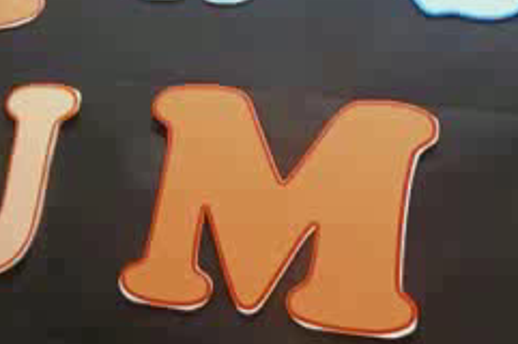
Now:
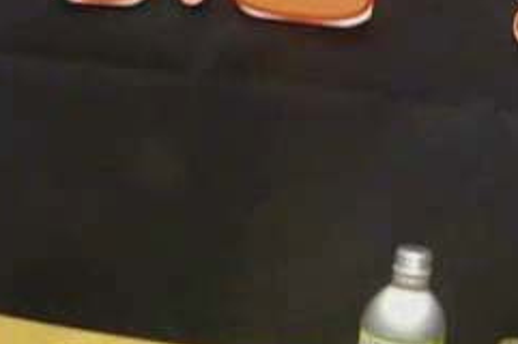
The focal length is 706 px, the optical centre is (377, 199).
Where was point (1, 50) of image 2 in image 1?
[63, 333]
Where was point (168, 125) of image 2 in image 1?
out of view
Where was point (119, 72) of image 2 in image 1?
out of view
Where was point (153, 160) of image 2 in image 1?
out of view
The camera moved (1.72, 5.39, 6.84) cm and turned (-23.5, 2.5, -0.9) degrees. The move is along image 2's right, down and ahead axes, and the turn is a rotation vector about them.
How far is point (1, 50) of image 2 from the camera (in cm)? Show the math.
Same point in image 1: (63, 333)
Lens distortion: too large to triangulate
Depth by eye ≈ 78.9 cm
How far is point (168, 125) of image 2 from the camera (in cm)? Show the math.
Same point in image 1: out of view, so can't triangulate
Depth by eye ≈ 79.5 cm
